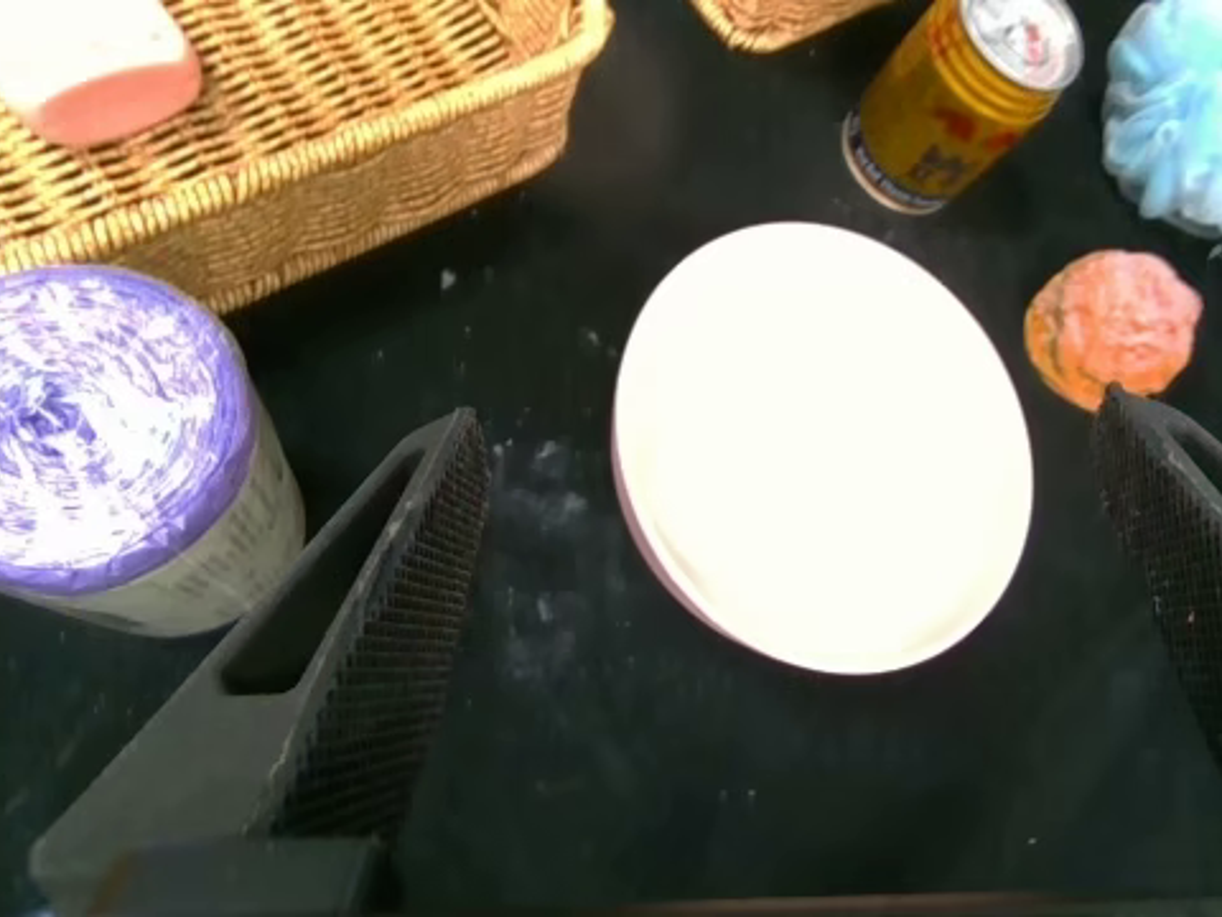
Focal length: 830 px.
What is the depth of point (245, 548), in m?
0.189
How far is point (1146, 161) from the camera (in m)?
0.432
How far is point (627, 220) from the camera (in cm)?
33.8
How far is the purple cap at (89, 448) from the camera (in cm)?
15.9
